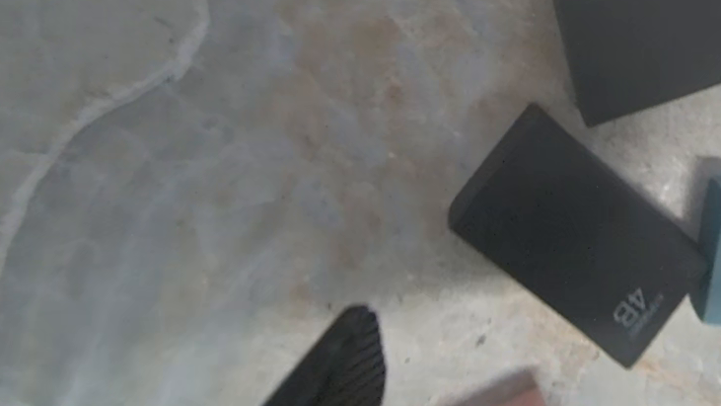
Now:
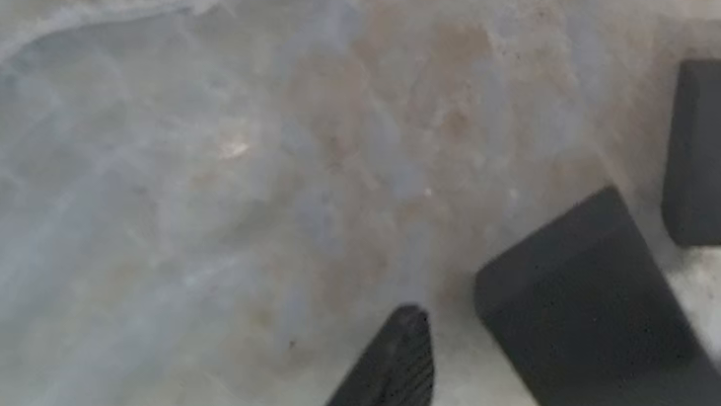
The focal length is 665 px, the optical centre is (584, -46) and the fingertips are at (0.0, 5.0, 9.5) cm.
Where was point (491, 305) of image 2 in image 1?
[462, 227]
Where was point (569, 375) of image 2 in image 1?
[541, 259]
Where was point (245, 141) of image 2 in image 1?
[242, 161]
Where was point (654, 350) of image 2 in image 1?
[600, 214]
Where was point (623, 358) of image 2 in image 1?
[577, 227]
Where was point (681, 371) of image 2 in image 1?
[629, 225]
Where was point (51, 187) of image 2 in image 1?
[117, 241]
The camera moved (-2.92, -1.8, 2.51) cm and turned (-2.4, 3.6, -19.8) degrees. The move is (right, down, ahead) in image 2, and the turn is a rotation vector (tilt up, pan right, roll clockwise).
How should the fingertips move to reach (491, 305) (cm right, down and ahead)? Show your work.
Match in image 1: (462, 227)
Lens distortion: small
With the camera's turn undone = (462, 227) rotated by (2.4, -3.6, 19.8) degrees = (340, 136)
Shift in y = 136 - 305 = -169 px
Pixels from centre = 136 - (-46) = 182 px
Depth = (focal length * move down - pixels from centre * move ahead) / shift = (665 * (-1.8) - 182 * 2.51) / (-169) = (-1197 - 456.82) / (-169) = -1653.82 / (-169) = 9.8 cm
Right of the camera: about -1.4 cm
Down from the camera: about 4.8 cm
From the fingertips = (right, down, depth) - fingertips = (-1.4, 4.8, 9.8) - (0.0, 5.0, 9.5) = (-1.4, -0.2, 0.3) cm
Between the fingers? yes
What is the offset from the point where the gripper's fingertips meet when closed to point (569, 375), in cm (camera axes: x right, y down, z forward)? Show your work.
Match in image 1: (541, 259)
Lens distortion: small
With the camera's turn undone = (541, 259) rotated by (2.4, -3.6, 19.8) degrees = (405, 190)
Shift in y = 190 - 375 = -185 px
Pixels from centre = 190 - (-46) = 236 px
Depth = (focal length * move down - pixels from centre * move ahead) / shift = (665 * (-1.8) - 236 * 2.51) / (-185) = (-1197 - 592.36) / (-185) = -1789.36 / (-185) = 9.7 cm
Right of the camera: about -0.2 cm
Down from the camera: about 5.7 cm
From the fingertips = (right, down, depth) - fingertips = (-0.2, 5.7, 9.7) - (0.0, 5.0, 9.5) = (-0.2, 0.7, 0.2) cm
Between the fingers? yes
